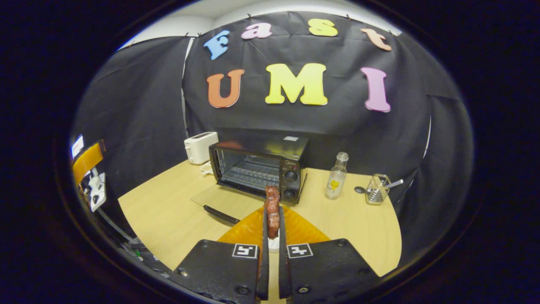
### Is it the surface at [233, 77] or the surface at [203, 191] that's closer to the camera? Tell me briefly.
The surface at [203, 191] is closer.

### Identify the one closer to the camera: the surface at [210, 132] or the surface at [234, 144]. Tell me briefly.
The surface at [234, 144] is closer to the camera.

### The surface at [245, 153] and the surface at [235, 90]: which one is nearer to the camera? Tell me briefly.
Looks like the surface at [245, 153].

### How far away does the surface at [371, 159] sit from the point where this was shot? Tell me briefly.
Roughly 63 centimeters.

